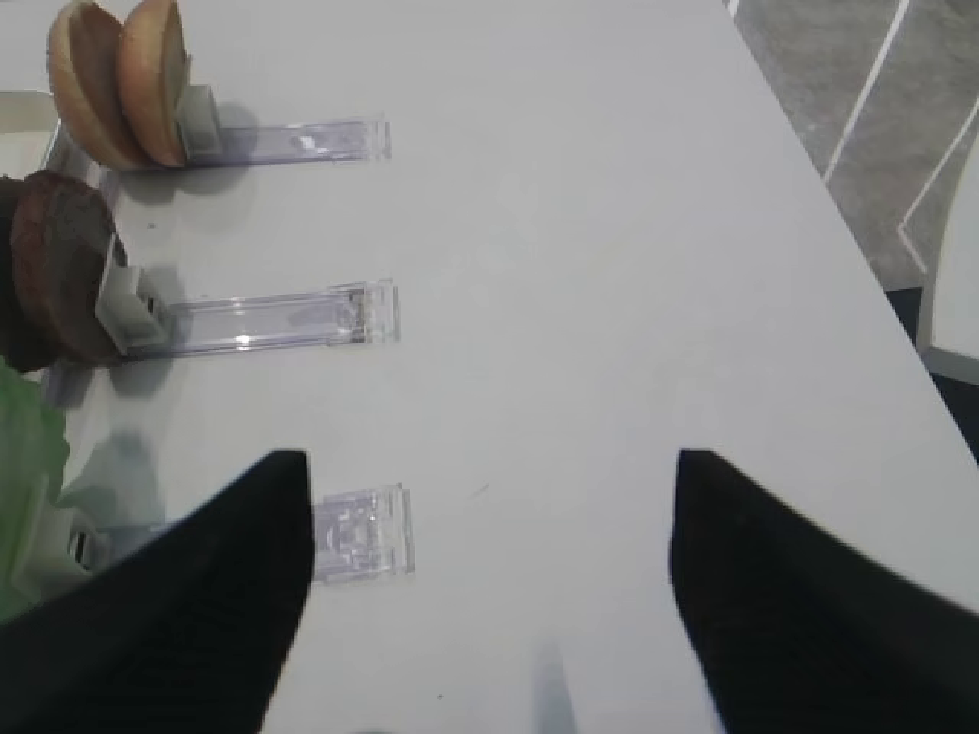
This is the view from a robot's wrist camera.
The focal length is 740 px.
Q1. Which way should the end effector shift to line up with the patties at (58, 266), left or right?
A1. Left.

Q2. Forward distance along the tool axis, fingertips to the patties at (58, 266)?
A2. Around 21.5cm.

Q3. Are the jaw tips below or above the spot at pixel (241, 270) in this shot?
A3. Below.

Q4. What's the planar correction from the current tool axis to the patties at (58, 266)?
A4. Left 18.8cm; down 2.2cm.

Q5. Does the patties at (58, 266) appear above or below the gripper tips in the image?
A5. Above.

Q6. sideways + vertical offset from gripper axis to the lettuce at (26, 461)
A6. Left 18.1cm; down 8.3cm.

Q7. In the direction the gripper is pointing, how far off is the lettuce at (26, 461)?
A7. Around 15.4cm.

